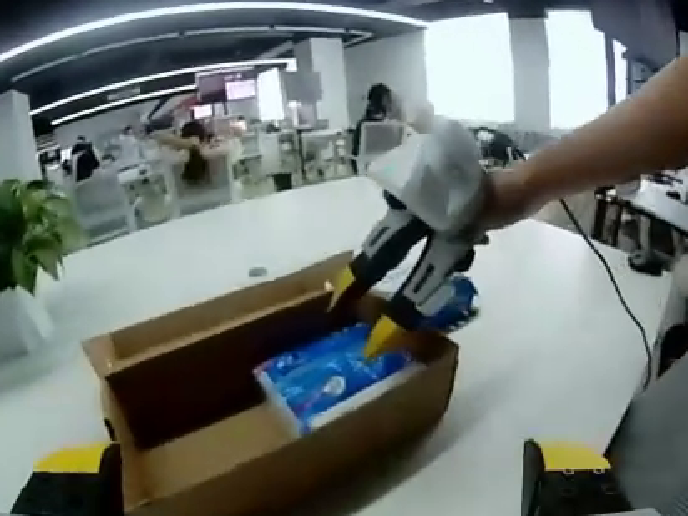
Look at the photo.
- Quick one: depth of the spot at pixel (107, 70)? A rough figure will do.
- 4.5 meters
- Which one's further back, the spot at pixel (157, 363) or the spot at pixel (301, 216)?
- the spot at pixel (301, 216)
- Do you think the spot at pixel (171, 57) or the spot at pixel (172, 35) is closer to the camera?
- the spot at pixel (172, 35)
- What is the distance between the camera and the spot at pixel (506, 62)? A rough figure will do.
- 4.3 meters
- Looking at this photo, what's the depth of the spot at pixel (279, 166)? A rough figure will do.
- 5.2 meters
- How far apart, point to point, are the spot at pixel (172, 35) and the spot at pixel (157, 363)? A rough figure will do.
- 5.7 meters
